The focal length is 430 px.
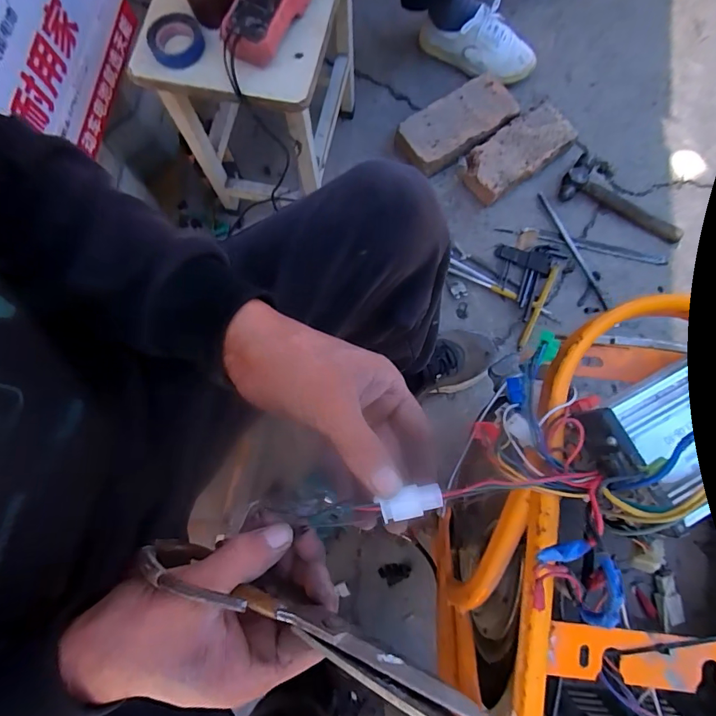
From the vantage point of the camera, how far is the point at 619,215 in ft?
2.90

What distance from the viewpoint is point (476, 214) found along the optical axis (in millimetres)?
872

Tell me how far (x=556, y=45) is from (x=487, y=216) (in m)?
0.47

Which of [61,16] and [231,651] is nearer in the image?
[231,651]

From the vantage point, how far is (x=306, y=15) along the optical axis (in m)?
0.55

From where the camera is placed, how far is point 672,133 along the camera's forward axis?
916 millimetres

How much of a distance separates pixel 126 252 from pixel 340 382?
0.542ft

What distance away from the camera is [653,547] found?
256mm

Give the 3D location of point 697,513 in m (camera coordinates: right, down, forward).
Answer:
(0.173, 0.079, 0.221)

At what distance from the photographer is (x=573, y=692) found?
0.970 feet

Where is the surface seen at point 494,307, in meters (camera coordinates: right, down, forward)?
(0.262, -0.097, 0.831)

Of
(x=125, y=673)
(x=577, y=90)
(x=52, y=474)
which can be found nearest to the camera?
(x=125, y=673)

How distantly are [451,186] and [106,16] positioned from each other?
634 mm

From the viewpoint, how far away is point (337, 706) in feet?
2.00

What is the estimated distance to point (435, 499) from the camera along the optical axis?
24.8 centimetres

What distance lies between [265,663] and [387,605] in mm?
574

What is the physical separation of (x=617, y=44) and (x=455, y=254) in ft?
2.14

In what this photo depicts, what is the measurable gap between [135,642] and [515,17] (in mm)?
1281

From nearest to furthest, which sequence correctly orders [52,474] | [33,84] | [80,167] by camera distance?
[52,474] < [80,167] < [33,84]

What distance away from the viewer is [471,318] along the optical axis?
0.83 meters

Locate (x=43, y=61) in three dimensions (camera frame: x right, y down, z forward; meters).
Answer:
(-0.406, -0.383, 0.558)

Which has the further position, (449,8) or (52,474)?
(449,8)

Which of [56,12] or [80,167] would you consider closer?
[80,167]
